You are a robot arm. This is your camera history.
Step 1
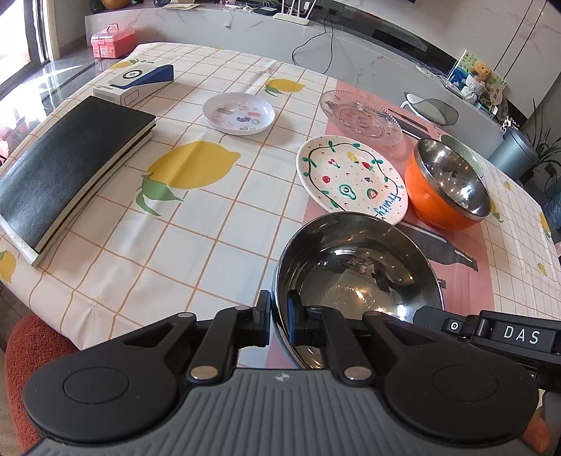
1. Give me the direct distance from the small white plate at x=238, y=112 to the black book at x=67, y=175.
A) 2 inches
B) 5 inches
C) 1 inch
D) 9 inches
D
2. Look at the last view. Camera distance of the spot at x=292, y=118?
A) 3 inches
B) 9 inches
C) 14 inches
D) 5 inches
C
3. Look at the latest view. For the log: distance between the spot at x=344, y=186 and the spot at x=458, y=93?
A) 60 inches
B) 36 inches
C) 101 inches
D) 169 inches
A
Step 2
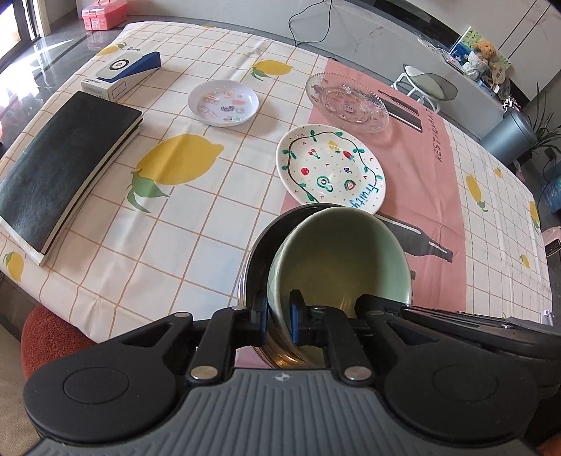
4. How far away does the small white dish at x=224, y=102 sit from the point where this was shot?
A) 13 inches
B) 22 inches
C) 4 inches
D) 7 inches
A
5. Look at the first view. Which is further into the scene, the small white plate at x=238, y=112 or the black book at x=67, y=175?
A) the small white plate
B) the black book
A
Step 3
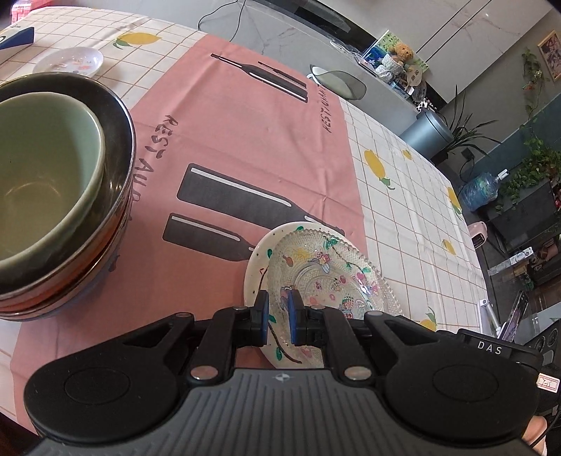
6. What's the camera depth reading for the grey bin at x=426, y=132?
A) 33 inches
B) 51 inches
B
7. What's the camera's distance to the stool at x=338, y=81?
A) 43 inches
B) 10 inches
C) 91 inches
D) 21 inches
A
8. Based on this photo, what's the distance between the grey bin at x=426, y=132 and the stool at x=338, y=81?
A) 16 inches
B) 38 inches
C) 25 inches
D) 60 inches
C
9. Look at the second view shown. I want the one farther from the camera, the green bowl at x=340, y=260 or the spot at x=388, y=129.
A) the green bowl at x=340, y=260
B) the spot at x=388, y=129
B
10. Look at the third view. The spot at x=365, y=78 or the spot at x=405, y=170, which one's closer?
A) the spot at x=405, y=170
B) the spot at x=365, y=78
A
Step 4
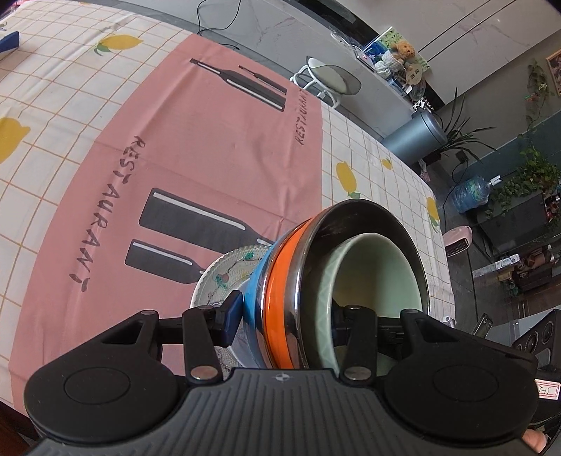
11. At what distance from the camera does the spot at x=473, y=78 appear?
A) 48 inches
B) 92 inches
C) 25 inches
A
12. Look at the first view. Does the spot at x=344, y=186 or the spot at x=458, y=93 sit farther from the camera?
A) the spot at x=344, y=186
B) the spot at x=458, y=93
B
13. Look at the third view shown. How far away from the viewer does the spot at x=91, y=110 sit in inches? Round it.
4 inches
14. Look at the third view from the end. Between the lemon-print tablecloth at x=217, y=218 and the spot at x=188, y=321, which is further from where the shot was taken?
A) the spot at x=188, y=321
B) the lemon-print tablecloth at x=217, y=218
B
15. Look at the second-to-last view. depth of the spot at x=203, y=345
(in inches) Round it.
3 inches
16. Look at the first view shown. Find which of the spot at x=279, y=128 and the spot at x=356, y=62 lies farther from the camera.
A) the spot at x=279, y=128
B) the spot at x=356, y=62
B
